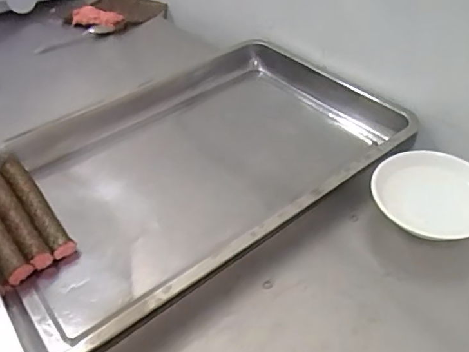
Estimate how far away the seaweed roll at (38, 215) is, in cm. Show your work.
Endpoints: (7, 159), (68, 256)
True span ≈ 15.6 cm
Apparent span = √((68 − 7)² + (256 − 159)²) = 115 px
Focal length ≈ 500 px
Distance from the camera = focal length × true span ÷ apparent span = 500 × 15.6 ÷ 115 = 67.8 cm
